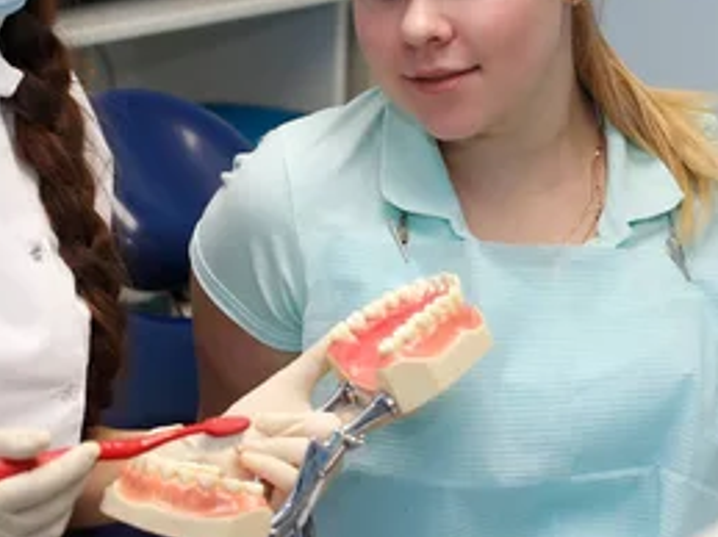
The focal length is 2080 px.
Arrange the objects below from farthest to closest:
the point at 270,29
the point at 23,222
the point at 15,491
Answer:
the point at 270,29
the point at 23,222
the point at 15,491

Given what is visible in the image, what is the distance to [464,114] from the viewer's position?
5.19ft

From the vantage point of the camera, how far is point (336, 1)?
2992 millimetres

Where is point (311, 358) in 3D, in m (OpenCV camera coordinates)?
(-0.03, 0.06, 1.47)

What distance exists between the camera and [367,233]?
1.61 metres

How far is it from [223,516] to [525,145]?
460 millimetres

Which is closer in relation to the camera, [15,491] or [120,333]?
[15,491]

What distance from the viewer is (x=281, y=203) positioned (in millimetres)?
1630

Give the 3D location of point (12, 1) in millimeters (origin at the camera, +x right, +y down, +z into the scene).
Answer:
(-254, -196, 1525)

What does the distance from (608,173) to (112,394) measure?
1.48 ft

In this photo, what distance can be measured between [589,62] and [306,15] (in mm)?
1412

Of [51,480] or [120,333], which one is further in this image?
[120,333]

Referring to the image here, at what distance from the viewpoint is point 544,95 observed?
165 cm

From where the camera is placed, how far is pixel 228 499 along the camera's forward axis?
136 cm

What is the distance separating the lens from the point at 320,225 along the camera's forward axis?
1622mm

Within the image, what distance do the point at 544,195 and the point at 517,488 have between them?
248mm

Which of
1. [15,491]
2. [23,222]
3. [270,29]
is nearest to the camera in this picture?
[15,491]

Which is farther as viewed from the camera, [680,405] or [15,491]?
[680,405]

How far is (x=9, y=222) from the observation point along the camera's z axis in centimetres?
156

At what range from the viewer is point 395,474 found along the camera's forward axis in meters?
1.58

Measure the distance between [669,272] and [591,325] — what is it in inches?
3.3

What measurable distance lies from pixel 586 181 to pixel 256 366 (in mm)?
306

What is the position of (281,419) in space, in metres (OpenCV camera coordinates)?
(-0.05, 0.10, 1.41)
